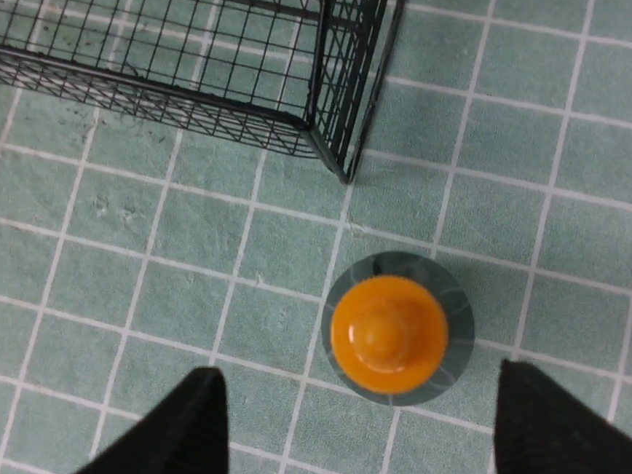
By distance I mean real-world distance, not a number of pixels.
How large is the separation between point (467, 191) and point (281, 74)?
11.4 cm

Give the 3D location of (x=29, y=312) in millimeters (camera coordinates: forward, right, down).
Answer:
(346, -149, 39)

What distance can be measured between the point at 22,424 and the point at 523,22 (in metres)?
0.329

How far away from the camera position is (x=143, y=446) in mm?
82

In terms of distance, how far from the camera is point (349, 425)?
0.324 meters

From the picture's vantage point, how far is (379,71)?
34.1 centimetres

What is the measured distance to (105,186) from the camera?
1.147ft

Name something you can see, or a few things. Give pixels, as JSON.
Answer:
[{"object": "orange cap", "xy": [389, 334]}]

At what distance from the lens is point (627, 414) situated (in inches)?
12.25

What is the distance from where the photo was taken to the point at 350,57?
1.036ft

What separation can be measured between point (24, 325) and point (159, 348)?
0.239ft

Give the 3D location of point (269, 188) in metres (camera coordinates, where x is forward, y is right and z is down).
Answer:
(0.341, -0.024, -0.025)

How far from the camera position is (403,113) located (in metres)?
0.338

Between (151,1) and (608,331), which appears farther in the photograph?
(151,1)

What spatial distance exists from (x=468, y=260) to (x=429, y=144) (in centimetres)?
6.2

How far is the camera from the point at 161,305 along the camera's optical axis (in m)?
0.340
